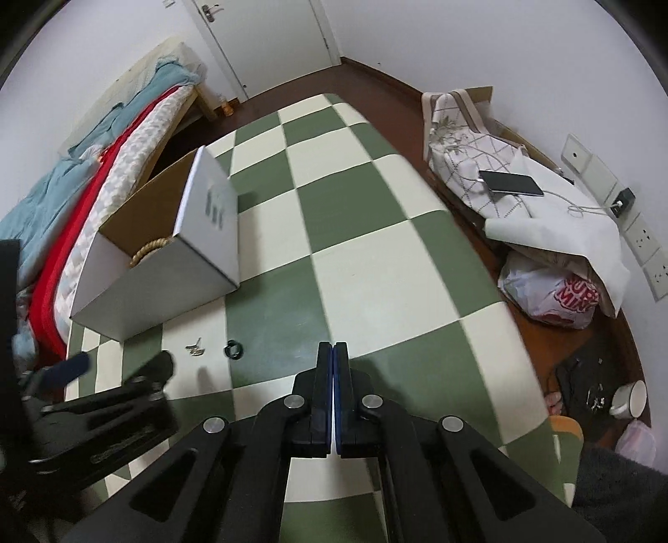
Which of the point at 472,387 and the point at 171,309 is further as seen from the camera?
the point at 171,309

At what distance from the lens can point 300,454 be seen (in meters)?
0.062

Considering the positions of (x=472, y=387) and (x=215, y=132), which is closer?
(x=472, y=387)

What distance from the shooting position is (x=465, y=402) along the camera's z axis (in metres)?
0.114

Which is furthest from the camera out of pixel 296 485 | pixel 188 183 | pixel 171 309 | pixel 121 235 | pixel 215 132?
pixel 215 132

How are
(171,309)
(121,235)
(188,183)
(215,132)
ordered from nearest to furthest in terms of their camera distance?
(188,183) < (171,309) < (121,235) < (215,132)

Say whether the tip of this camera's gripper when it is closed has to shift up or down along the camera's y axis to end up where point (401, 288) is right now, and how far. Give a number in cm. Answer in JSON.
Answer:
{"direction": "up", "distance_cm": 3.3}

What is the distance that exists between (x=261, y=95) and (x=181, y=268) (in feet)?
7.274

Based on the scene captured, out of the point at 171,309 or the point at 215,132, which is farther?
the point at 215,132

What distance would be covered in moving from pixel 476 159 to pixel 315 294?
1.870ft

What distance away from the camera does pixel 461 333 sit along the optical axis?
5.18 inches

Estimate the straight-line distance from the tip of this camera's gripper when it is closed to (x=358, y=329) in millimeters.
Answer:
27

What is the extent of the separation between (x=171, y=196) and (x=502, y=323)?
302 millimetres

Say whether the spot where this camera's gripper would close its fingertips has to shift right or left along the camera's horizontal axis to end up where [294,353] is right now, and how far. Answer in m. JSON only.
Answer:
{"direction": "left", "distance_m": 0.024}

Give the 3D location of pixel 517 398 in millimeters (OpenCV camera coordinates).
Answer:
(103, 64, 105)

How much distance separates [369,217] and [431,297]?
0.076 metres

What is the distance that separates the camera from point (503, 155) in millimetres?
497

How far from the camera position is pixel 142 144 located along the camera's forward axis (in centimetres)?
67.7

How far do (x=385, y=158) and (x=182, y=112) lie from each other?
61.69 inches

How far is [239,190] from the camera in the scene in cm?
25.0

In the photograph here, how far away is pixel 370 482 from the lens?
0.351 feet

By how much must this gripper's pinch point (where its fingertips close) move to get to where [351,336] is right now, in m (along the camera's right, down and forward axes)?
(0.010, -0.005, 0.020)

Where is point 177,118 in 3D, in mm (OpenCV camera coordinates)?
(-843, -899, 994)

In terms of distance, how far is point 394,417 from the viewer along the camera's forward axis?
0.065m

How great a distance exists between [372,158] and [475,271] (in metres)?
0.141

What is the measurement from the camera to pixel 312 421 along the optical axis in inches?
2.71

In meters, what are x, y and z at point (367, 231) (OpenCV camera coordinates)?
(0.025, -0.037, 0.180)
